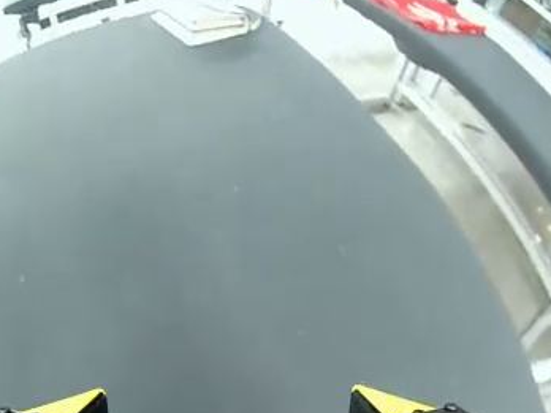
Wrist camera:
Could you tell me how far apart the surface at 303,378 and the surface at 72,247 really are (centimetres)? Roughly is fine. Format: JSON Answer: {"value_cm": 28}
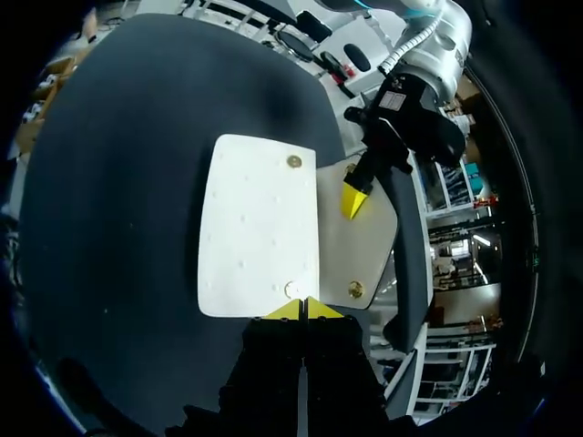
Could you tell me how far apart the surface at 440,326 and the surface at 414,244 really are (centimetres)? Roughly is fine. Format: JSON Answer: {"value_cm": 219}
